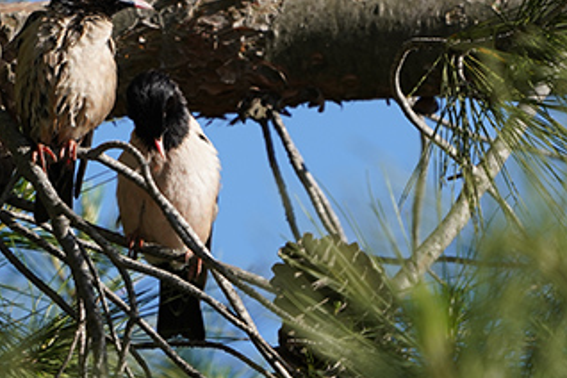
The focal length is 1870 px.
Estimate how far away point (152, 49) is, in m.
1.478
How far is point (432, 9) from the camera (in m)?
1.418
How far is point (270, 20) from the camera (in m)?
1.447
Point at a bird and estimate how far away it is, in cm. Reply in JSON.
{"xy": [177, 184], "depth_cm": 151.1}
